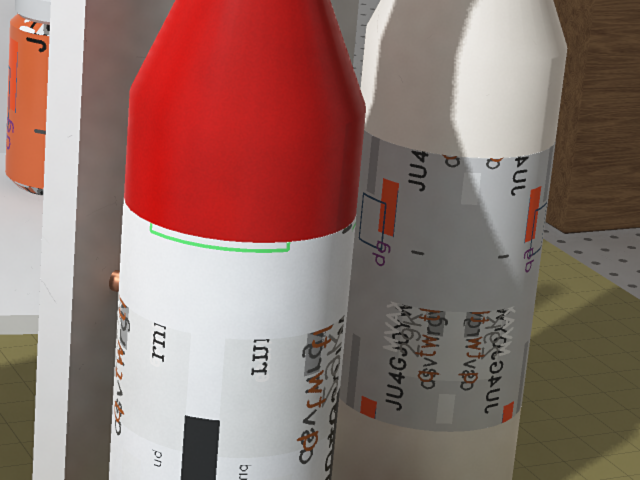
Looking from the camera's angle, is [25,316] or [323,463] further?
[25,316]

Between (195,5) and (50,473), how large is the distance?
8.48 inches

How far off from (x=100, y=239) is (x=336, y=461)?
0.138 meters

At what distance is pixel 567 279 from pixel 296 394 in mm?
437

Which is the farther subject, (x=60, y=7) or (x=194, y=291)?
(x=60, y=7)

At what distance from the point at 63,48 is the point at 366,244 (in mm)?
141

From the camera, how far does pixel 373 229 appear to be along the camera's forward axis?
0.732 metres

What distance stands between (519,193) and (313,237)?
0.449ft

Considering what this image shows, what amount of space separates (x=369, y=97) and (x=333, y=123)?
0.127 meters

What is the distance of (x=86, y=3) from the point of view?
667 mm

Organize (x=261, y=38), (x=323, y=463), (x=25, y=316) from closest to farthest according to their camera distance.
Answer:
(x=261, y=38) < (x=323, y=463) < (x=25, y=316)

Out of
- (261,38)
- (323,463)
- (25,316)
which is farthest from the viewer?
(25,316)

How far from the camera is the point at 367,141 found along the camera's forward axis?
72.9cm

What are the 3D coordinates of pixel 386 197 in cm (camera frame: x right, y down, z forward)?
(2.5, -1.6, 72.4)

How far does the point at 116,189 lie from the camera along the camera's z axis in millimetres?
714

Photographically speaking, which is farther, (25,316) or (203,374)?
(25,316)

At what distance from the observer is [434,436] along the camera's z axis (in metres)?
0.745

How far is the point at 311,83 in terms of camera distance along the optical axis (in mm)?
595

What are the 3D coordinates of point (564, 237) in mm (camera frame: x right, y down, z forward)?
(414, -4, 3284)

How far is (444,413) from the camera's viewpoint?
0.742 metres

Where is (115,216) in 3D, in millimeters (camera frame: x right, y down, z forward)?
(-76, -9, 717)

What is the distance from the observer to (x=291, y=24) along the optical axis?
59.3cm

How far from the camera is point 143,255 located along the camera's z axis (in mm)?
615
